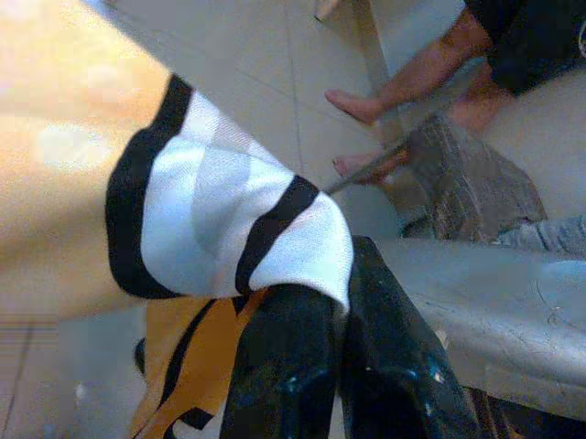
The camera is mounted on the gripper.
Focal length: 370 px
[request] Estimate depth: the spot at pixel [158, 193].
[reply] Approximately 7.7 centimeters.
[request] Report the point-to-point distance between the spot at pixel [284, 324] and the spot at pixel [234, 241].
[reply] Approximately 2.1 centimeters.
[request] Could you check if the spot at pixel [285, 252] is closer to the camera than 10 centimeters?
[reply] Yes.
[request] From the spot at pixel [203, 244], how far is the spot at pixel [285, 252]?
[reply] Approximately 1.9 centimeters.
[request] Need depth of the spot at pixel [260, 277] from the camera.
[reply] Approximately 6.9 centimeters.
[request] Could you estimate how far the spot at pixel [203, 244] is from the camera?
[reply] Approximately 7.7 centimeters.
